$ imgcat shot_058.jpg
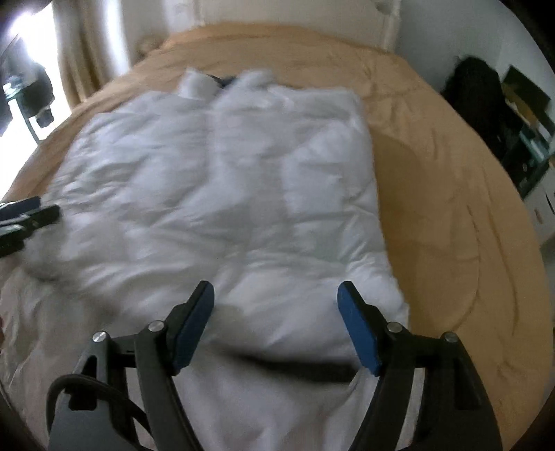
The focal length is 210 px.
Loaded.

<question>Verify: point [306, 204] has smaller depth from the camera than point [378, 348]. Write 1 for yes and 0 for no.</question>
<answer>0</answer>
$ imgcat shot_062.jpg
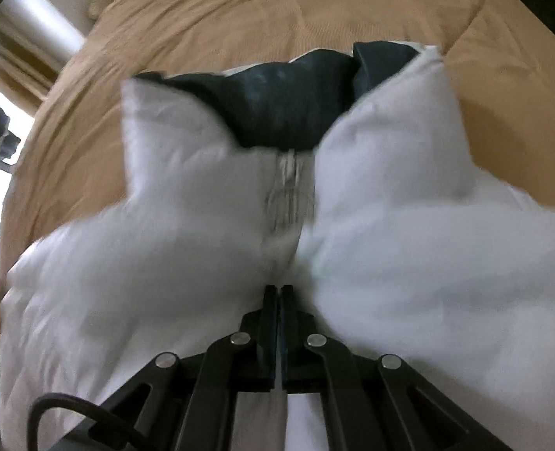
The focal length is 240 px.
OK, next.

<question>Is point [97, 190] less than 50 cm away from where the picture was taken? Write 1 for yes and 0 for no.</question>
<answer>1</answer>
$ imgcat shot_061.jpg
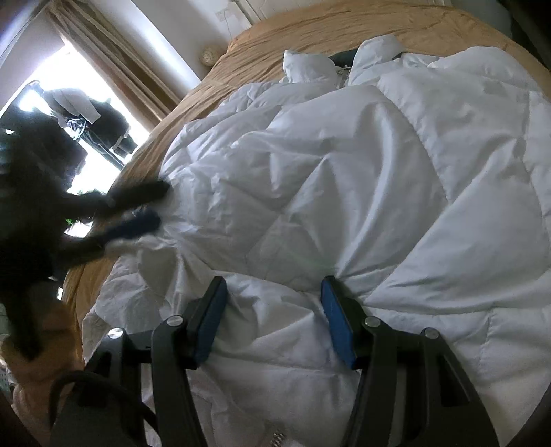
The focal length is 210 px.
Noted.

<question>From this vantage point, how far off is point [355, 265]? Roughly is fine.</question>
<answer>12 cm</answer>
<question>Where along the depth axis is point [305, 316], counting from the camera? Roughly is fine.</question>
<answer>11 cm</answer>
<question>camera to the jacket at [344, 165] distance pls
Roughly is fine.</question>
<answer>13 cm</answer>
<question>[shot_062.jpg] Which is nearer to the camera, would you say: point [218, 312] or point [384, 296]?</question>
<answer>point [384, 296]</answer>
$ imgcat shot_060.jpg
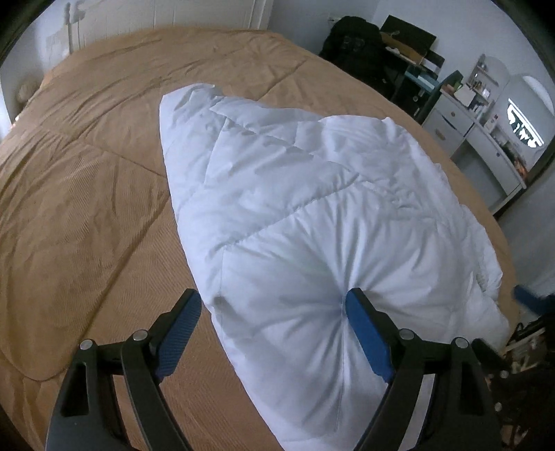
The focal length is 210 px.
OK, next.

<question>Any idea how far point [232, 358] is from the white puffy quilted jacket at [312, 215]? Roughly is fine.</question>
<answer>11 cm</answer>
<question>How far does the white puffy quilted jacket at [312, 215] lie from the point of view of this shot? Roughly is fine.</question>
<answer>14 cm</answer>
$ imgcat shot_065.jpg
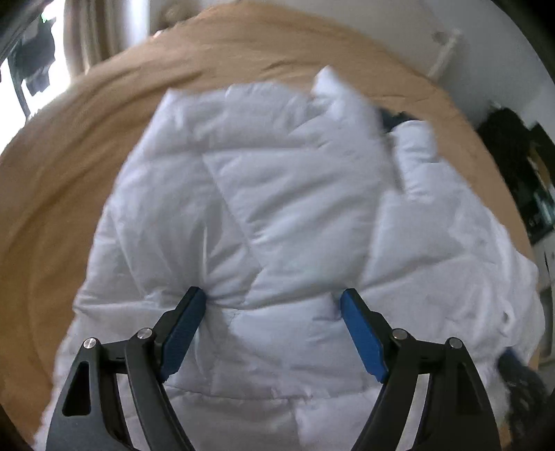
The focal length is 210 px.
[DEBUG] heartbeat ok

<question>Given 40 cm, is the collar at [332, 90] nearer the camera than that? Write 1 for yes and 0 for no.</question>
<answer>1</answer>
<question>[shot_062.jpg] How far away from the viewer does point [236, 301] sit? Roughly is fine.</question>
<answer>12 cm</answer>
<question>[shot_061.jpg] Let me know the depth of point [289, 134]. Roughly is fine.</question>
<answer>15 cm</answer>
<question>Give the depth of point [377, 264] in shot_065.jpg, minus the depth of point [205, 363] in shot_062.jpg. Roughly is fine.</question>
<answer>7 cm</answer>
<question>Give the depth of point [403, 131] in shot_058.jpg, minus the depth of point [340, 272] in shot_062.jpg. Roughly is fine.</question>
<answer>27 cm</answer>
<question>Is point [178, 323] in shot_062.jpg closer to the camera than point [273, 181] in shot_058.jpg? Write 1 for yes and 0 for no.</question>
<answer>1</answer>
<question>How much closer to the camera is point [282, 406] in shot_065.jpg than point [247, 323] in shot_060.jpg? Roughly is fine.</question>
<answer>3 cm</answer>
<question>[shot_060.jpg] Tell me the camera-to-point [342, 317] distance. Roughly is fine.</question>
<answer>12 cm</answer>
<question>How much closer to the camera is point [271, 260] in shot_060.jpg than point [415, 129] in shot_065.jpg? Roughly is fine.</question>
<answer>11 cm</answer>
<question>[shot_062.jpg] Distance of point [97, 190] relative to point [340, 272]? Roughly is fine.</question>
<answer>27 cm</answer>
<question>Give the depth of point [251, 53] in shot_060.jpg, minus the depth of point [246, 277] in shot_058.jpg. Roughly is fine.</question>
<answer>53 cm</answer>
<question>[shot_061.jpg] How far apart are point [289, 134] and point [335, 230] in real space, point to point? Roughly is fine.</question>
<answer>8 cm</answer>
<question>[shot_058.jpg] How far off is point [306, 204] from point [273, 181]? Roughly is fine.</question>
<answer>4 cm</answer>
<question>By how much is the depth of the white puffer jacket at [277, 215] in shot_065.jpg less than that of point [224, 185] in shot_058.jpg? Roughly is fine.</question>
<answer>4 cm</answer>
